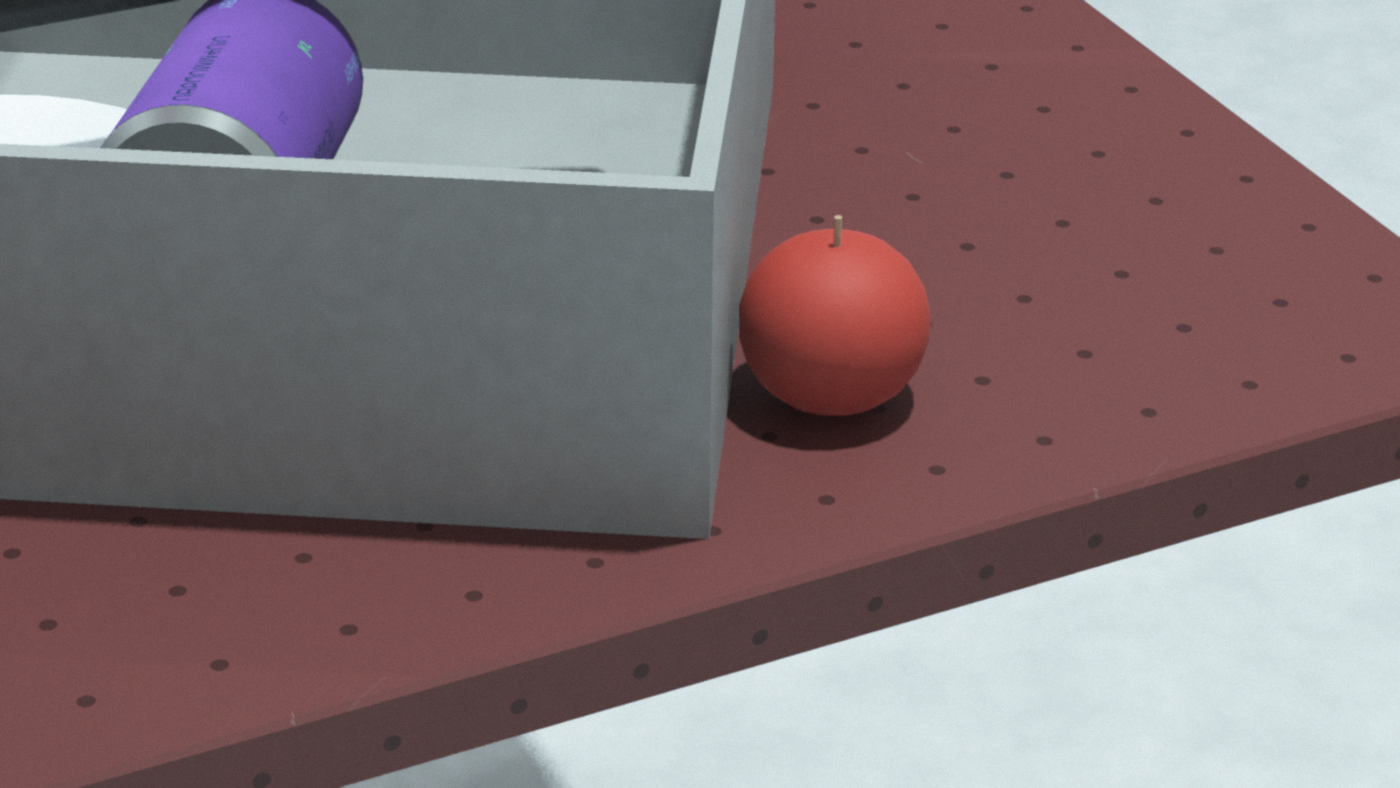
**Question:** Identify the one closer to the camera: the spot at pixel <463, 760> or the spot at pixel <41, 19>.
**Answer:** The nearer to the camera, of the spot at pixel <463, 760> and the spot at pixel <41, 19>, is the spot at pixel <41, 19>.

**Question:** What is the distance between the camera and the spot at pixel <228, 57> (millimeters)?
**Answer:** In this image, the depth of the spot at pixel <228, 57> is roughly 1001 millimetres.

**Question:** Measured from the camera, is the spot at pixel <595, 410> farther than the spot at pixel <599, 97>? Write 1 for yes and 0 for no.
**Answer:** 0

